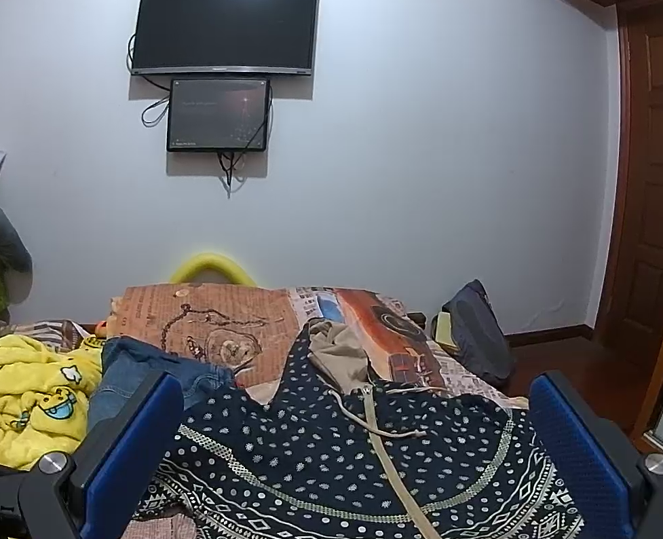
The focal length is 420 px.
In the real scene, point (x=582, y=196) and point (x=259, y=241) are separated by 1.76 m, point to point.
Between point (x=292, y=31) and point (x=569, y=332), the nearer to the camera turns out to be point (x=292, y=31).
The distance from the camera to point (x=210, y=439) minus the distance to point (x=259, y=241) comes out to -1.25 m.
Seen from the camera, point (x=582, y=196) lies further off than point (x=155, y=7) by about 0.69 m.
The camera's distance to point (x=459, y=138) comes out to 1.78 m.
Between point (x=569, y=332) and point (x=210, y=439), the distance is 2.38 m.
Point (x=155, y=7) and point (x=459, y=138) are 1.45 m apart.
